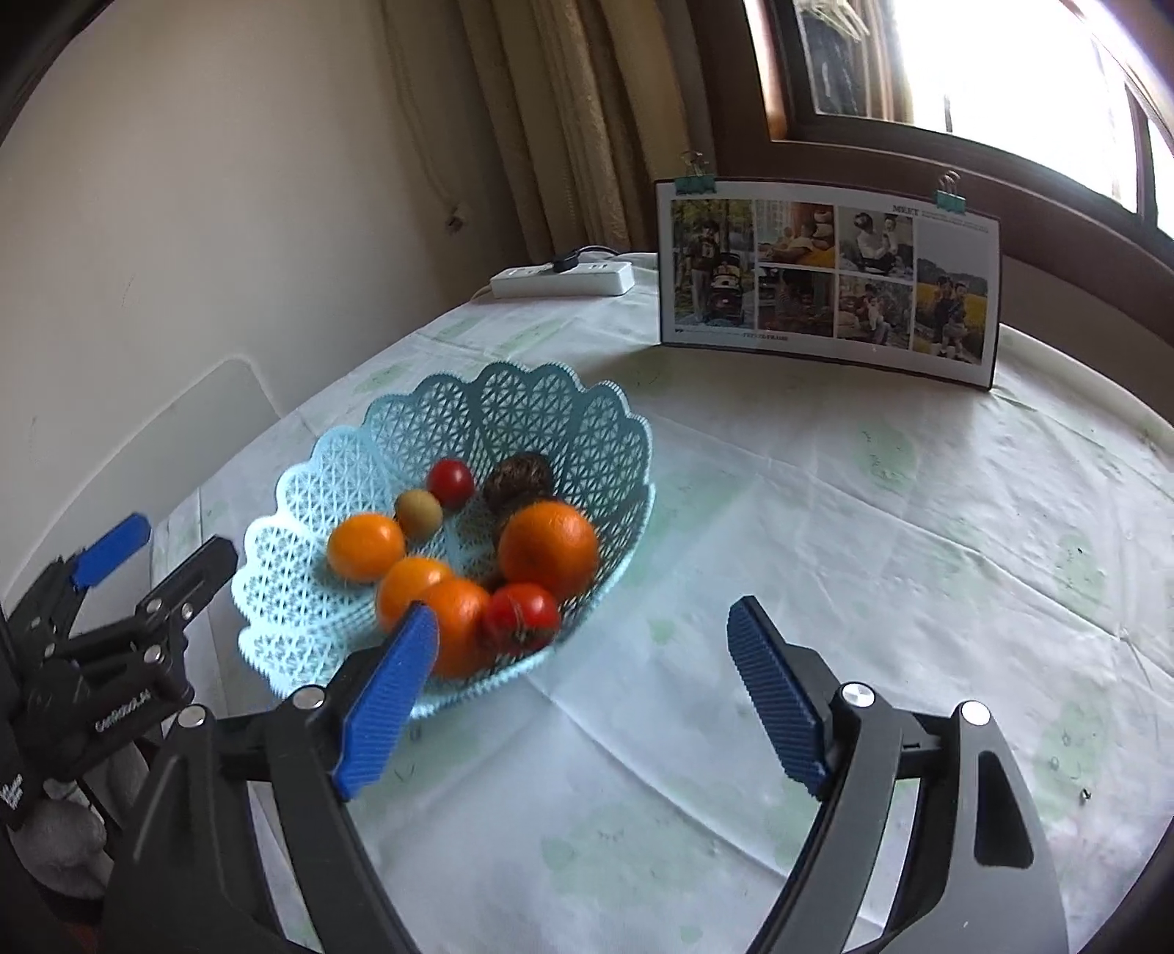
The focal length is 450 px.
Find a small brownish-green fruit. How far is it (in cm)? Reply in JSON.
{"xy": [419, 512], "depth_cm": 23.0}
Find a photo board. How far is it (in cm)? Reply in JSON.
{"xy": [830, 279], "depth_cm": 28.2}
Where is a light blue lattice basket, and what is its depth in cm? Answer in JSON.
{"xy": [514, 412], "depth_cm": 26.8}
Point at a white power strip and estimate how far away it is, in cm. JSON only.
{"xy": [562, 279], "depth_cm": 49.6}
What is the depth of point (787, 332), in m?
0.316
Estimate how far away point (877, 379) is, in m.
0.285
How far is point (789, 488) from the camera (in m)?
0.225
